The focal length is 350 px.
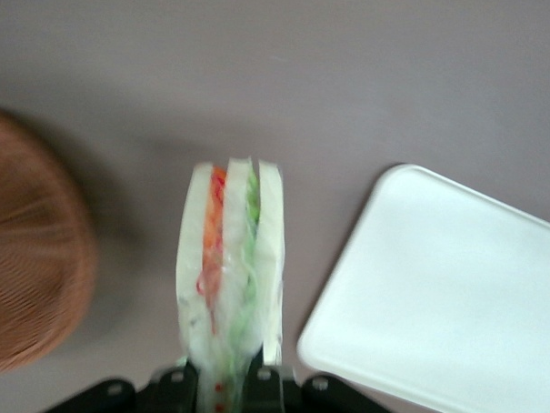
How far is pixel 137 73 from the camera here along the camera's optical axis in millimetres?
351

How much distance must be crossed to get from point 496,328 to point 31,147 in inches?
21.37

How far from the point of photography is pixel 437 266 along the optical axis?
1.321 ft

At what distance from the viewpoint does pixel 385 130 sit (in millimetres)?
365

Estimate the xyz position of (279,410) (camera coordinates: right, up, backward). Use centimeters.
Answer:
(0.1, -6.2, -10.5)

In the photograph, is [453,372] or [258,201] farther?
[453,372]

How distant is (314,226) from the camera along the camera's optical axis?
39.2 cm

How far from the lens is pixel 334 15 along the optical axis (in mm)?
338

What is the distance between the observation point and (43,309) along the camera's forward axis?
39.3 cm

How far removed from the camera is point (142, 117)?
0.362 m

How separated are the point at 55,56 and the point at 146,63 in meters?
0.088

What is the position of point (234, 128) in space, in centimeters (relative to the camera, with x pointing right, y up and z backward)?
(-4.2, 8.0, -36.5)

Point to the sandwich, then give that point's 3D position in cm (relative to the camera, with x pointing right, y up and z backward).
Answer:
(230,264), at (-1.8, -2.4, -14.6)

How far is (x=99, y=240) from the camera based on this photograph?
39.5 cm

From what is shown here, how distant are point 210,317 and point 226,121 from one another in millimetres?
262

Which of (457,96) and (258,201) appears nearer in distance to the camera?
(258,201)

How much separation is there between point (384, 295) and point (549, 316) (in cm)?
20.6

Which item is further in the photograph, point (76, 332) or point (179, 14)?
point (76, 332)
